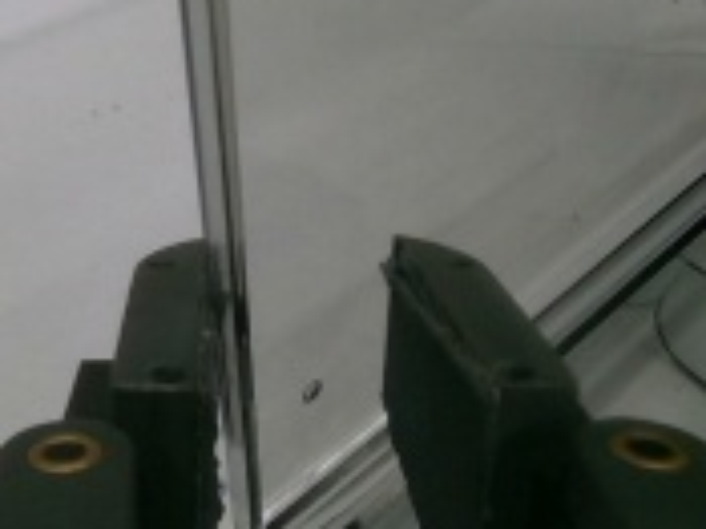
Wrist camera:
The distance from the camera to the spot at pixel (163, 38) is 10 inches.
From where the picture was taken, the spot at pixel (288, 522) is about 4 inches away.
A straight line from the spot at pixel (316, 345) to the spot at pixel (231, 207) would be 1 inch long.
